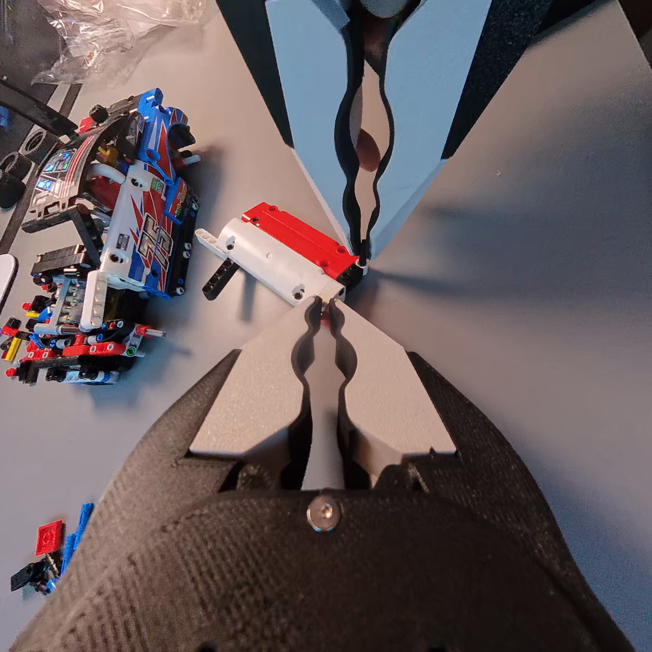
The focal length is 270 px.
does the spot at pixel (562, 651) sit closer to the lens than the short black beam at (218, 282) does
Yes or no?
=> Yes
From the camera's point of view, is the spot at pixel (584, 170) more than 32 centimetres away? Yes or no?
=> No
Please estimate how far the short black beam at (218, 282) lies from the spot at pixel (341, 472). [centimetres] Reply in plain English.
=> The segment joining the short black beam at (218, 282) and the spot at pixel (341, 472) has a length of 13.5 centimetres.
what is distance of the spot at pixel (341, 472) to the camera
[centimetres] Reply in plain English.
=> The spot at pixel (341, 472) appears at a camera distance of 14.1 centimetres.
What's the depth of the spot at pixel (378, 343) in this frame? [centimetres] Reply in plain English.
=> The spot at pixel (378, 343) sits 10.0 centimetres from the camera.
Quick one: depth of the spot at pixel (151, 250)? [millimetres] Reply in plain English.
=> Measured from the camera, the spot at pixel (151, 250) is 200 millimetres away.
